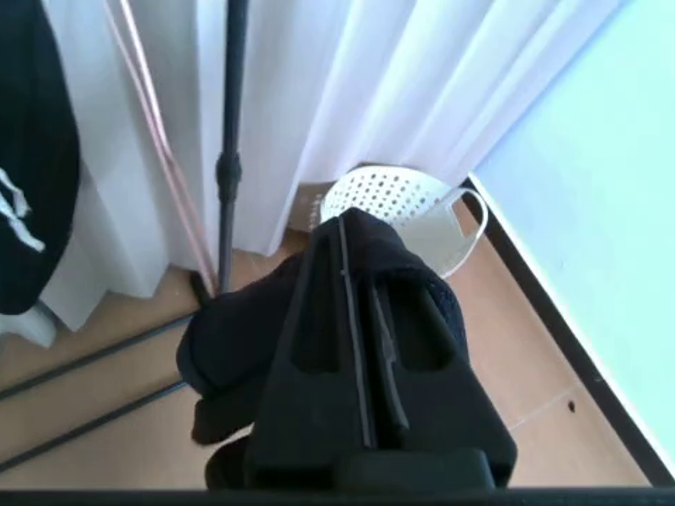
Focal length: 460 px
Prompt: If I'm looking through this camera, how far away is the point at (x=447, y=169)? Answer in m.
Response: 1.540 meters.

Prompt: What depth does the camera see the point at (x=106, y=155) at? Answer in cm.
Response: 74.3 centimeters.

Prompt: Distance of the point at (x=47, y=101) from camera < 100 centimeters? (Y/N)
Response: Y.

